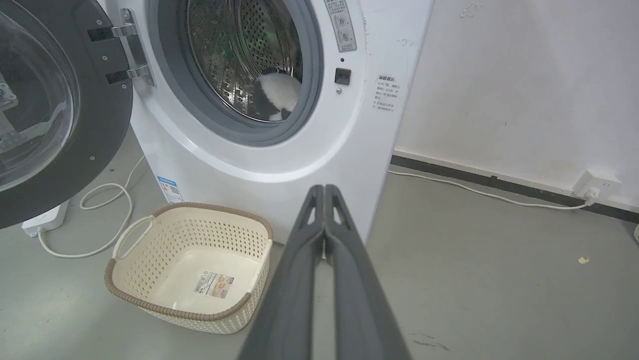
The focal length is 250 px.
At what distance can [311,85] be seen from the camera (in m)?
0.38

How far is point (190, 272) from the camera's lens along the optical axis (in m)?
0.61

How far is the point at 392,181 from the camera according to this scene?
92.6 cm

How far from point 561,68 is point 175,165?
1074 mm

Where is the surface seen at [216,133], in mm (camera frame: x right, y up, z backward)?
(-217, 97, -524)

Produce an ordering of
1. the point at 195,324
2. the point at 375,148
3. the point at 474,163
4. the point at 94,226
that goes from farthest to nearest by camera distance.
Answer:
1. the point at 474,163
2. the point at 94,226
3. the point at 195,324
4. the point at 375,148

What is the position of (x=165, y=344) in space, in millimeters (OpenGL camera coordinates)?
(-318, -346, -493)

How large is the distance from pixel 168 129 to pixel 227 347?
487 millimetres

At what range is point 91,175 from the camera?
0.47 meters

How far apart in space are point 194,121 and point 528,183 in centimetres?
107.2

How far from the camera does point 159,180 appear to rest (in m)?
0.69

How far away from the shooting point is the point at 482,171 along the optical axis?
881mm

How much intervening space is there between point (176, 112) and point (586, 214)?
1.33 meters

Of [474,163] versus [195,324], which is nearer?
[195,324]

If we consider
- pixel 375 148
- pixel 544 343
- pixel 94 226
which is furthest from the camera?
pixel 94 226

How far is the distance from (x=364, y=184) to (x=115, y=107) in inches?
19.50

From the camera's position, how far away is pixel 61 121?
1.317ft

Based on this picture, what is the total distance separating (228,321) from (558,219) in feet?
3.46

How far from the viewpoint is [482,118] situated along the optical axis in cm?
78.6

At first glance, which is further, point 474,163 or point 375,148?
point 474,163

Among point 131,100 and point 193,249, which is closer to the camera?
point 131,100

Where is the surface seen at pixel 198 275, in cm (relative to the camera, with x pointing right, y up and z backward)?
(-29.8, -24.2, -60.4)

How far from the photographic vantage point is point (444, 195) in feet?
2.89
